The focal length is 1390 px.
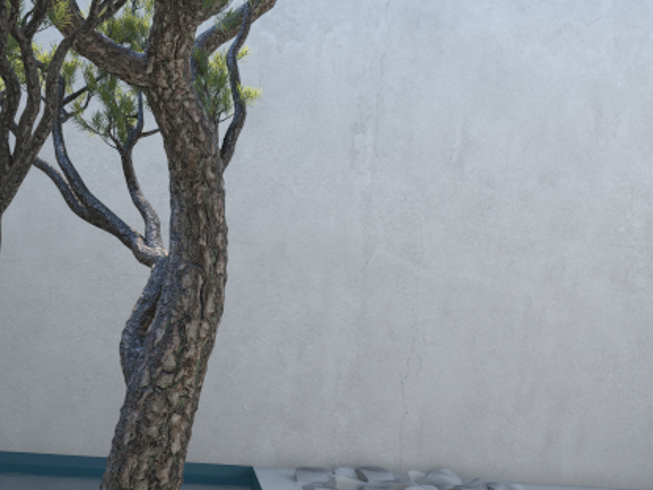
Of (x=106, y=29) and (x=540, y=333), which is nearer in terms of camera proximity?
(x=106, y=29)

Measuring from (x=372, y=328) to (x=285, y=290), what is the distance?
41 centimetres

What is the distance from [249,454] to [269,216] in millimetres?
1015

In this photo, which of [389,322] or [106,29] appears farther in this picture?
[389,322]

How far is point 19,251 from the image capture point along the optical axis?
583 centimetres

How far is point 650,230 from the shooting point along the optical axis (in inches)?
242

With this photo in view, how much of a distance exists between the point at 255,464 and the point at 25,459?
3.09 feet

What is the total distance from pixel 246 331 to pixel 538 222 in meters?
1.37

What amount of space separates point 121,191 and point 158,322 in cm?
297

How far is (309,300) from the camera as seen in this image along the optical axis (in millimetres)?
5975

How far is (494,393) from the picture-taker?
6.08 meters

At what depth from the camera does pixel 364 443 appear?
6.01 meters

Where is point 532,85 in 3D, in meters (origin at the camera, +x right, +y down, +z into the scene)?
(0.91, -0.70, 6.08)

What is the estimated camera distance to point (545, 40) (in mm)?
6086

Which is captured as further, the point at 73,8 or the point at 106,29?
the point at 106,29

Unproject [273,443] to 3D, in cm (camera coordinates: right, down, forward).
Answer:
(-23, 85, 597)

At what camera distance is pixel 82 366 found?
5.87 metres

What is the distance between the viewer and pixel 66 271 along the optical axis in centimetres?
585

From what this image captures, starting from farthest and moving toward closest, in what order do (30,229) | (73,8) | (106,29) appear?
1. (30,229)
2. (106,29)
3. (73,8)

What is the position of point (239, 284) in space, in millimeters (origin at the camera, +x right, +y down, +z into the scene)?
(-363, 167, 5940)

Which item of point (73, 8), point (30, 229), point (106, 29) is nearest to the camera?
point (73, 8)

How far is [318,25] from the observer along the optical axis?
19.5 feet

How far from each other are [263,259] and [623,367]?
1683 mm
